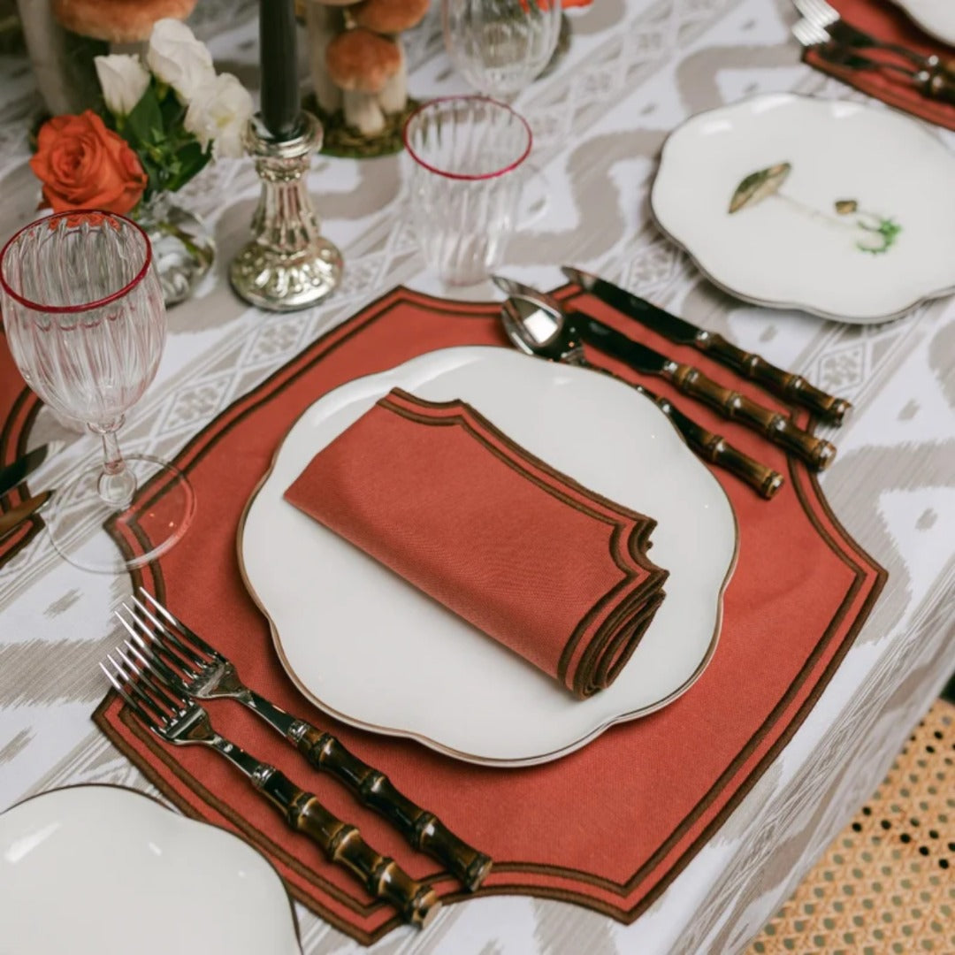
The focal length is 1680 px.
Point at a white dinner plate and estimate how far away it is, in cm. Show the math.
Location: (433, 645)
Opposite edges: (273, 630), (728, 500)
Size in pixels = √((728 − 273)² + (630 − 500)²) = 473 px
Actual size ≈ 25.0 cm
Depth = focal length × actual size / size in pixels = 1680 × 25.0 / 473 = 88.8 cm
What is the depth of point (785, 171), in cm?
115.7
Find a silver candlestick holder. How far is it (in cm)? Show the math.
Location: (285, 225)
Opposite edges: (286, 309), (301, 115)
Size in pixels = √((301 − 286)² + (309 − 115)²) = 195 px
Actual size ≈ 12.3 cm
Depth = focal length × actual size / size in pixels = 1680 × 12.3 / 195 = 106.0 cm
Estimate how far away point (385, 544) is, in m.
0.89
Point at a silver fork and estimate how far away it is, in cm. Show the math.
Location: (311, 742)
Opposite edges: (126, 607), (486, 874)
Size in pixels = √((486 − 126)² + (874 − 607)²) = 448 px
Actual size ≈ 22.3 cm
Depth = focal length × actual size / size in pixels = 1680 × 22.3 / 448 = 83.6 cm
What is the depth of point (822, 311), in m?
1.06
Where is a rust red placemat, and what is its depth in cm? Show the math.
Location: (530, 810)
Opposite edges: (141, 575), (811, 706)
Size in pixels = √((811 − 141)² + (706 − 575)²) = 683 px
Actual size ≈ 35.4 cm
Depth = focal length × actual size / size in pixels = 1680 × 35.4 / 683 = 87.1 cm
